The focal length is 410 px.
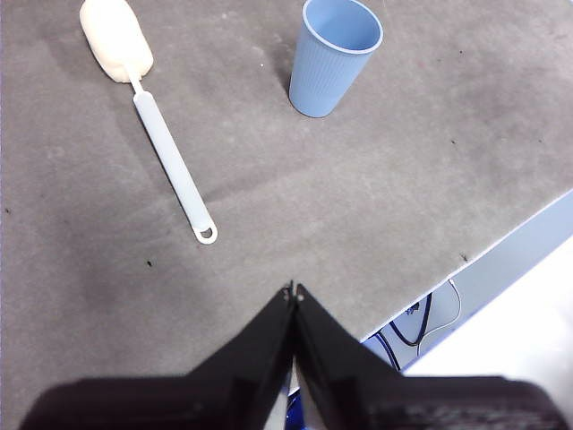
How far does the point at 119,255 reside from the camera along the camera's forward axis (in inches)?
13.64

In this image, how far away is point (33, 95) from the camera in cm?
39.7

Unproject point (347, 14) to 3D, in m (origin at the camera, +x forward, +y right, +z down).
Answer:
(0.415, 0.055, -0.204)

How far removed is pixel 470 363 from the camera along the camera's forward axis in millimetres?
397

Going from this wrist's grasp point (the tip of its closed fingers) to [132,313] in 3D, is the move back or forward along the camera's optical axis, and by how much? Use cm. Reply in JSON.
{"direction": "forward", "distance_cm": 19.6}

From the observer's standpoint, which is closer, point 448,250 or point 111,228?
point 111,228

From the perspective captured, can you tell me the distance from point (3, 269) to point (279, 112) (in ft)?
0.998

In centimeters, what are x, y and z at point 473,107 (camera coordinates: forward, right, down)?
(55.6, 24.4, -14.8)

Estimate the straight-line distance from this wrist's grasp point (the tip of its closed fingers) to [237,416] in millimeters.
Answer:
74

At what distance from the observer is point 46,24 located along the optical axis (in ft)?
1.442

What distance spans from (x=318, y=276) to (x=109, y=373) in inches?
7.45

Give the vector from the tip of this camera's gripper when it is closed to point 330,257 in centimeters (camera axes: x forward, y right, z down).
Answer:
(26.5, 3.7, 1.4)

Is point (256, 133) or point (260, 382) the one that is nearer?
point (260, 382)

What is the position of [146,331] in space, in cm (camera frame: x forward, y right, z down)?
(32.5, -11.7, 9.2)

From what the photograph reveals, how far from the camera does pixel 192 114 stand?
1.426ft

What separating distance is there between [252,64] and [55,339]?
35.6 centimetres

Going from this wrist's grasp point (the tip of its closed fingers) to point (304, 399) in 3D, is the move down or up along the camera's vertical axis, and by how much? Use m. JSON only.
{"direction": "down", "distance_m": 0.020}

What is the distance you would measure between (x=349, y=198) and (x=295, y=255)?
0.095m

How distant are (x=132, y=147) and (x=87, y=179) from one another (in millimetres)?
52

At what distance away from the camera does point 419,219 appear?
0.446 m

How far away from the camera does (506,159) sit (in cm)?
52.6

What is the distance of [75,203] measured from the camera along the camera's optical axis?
0.358 metres

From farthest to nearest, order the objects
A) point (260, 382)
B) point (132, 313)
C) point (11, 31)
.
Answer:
1. point (11, 31)
2. point (132, 313)
3. point (260, 382)

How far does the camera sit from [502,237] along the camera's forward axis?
0.463 meters

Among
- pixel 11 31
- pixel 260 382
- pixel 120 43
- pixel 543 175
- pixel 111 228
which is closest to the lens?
pixel 260 382

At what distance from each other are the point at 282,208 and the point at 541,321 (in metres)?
0.303

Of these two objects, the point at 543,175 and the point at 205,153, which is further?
the point at 543,175
